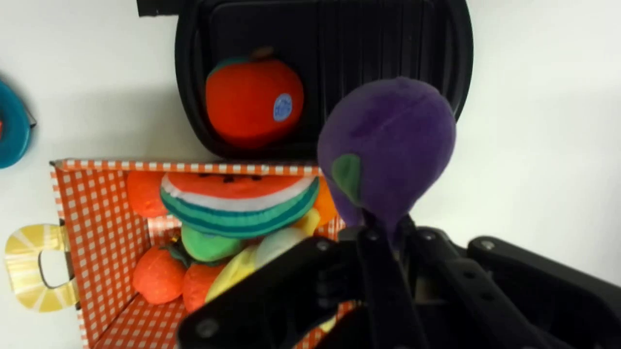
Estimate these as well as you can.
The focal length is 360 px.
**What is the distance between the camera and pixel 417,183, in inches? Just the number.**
5.7

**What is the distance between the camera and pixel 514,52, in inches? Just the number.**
12.9

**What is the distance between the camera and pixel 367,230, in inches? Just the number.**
5.2

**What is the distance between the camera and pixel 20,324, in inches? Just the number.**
17.2

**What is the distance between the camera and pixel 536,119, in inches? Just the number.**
13.6

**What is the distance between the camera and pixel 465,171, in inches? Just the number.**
14.3

